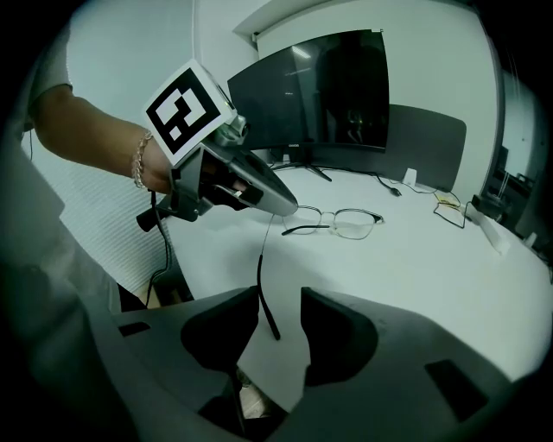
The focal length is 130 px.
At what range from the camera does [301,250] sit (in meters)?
0.188

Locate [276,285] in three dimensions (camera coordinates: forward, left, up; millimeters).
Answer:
(148, 3, -75)

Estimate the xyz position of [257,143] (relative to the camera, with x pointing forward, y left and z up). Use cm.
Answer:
(56.2, 9.8, 37.4)

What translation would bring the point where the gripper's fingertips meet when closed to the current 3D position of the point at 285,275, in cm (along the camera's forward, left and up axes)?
(5.1, -1.6, -1.4)

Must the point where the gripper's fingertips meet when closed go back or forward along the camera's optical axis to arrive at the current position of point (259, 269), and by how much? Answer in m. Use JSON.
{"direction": "forward", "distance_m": 0.063}

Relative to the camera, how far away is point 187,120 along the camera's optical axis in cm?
7.0

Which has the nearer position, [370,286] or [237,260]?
[370,286]

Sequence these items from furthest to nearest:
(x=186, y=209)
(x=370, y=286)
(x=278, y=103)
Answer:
(x=278, y=103) > (x=186, y=209) > (x=370, y=286)

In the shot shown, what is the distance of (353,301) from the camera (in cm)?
6.5

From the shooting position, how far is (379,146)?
0.972ft

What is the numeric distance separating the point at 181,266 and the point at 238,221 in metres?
0.143

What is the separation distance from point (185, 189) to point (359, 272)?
21.3cm

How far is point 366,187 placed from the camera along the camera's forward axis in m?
0.342

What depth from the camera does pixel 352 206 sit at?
0.267 m

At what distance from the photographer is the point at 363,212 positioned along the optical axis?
0.799ft

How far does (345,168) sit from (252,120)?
45.8 cm

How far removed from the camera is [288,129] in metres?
0.439

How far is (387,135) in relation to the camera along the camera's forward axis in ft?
0.869

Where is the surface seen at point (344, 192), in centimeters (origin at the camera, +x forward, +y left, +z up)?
(32.7, -17.7, 8.0)

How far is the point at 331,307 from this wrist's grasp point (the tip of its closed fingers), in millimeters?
57

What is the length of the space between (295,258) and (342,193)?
0.243 metres

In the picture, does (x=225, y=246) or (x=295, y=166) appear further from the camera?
(x=295, y=166)

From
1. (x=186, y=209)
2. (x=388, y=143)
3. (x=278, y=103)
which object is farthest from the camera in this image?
(x=278, y=103)

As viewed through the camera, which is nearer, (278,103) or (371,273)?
(371,273)

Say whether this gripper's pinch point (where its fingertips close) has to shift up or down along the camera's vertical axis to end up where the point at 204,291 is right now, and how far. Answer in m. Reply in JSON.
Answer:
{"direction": "down", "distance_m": 0.038}

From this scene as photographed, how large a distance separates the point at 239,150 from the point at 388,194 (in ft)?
1.257

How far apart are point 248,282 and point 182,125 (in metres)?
0.174
